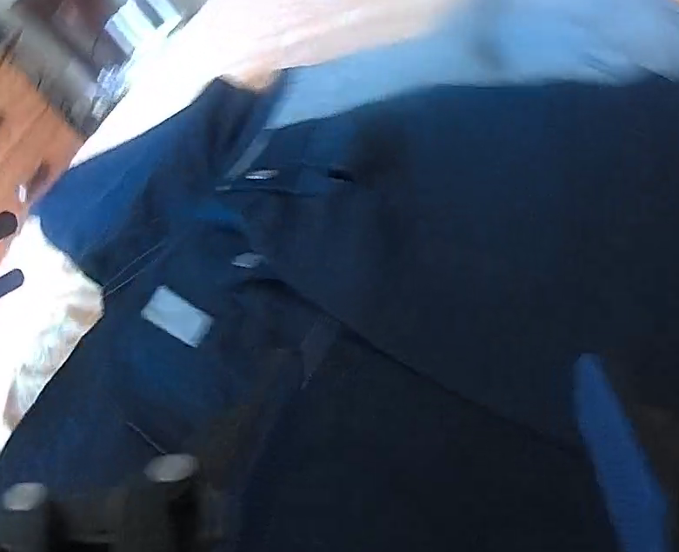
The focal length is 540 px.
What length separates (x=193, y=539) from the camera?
7.0 centimetres

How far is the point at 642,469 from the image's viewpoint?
7.1 cm

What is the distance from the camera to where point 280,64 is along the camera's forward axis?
56.0 cm

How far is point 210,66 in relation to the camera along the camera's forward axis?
71.3 centimetres

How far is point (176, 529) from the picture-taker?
0.228 ft

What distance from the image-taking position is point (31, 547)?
0.062 m

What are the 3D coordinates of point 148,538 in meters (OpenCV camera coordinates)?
(-0.028, 0.037, 0.066)

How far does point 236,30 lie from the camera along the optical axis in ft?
2.474

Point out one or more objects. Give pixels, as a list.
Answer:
- jacket [619, 220]

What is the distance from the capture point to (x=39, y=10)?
1368 mm

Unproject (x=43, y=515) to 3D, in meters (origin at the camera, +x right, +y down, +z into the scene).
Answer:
(-0.048, 0.037, 0.068)
